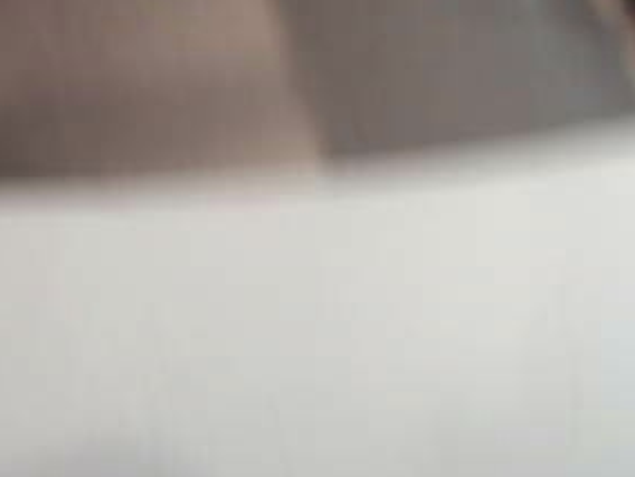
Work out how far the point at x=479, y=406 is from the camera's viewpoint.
0.39 meters
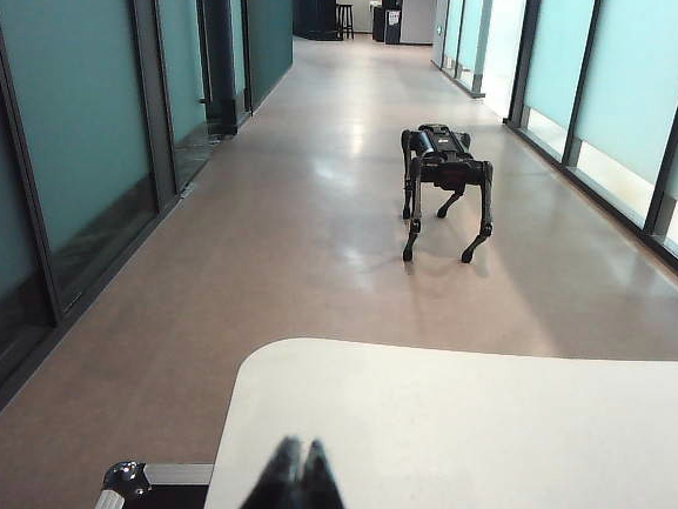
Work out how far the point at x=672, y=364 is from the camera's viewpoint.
0.42 meters
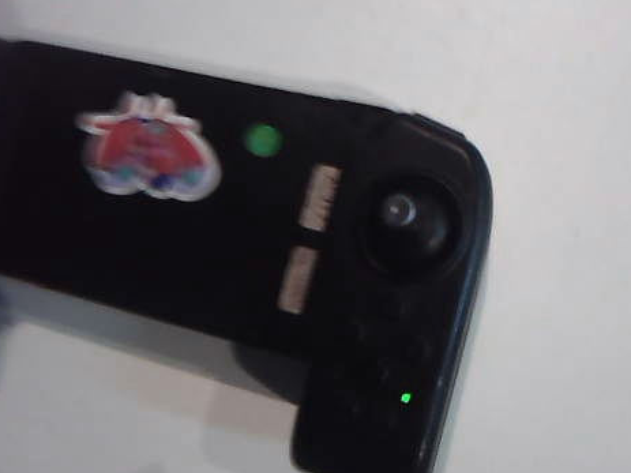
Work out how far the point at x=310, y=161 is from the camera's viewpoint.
0.19 meters
